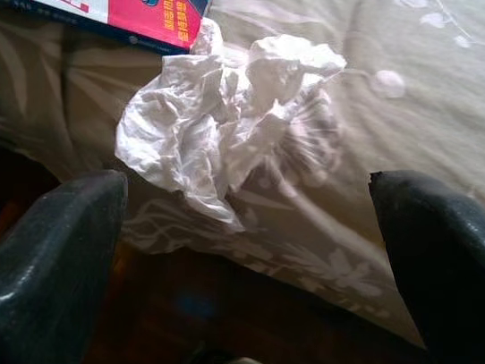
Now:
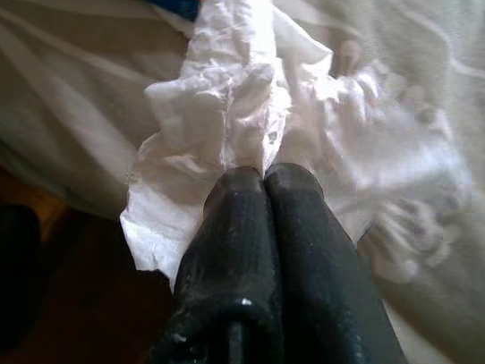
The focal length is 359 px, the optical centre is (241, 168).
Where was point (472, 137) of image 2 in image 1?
[339, 101]
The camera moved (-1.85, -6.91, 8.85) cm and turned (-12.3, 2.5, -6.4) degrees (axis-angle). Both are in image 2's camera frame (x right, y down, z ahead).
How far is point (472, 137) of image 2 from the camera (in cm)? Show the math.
In image 1: (339, 101)
Lens distortion: small
Corrected for the turn = (339, 101) rotated by (12.3, -2.5, 6.4) degrees = (340, 30)
Disparity in x = 340 - 472 = -132 px
Pixels from centre = 340 - 241 = 99 px
Depth = (focal length * move right - pixels from centre * move ahead) / disparity = (359 * (-1.85) - 99 * 8.85) / (-132) = (-664.15 - 876.15) / (-132) = -1540.3 / (-132) = 11.7 cm
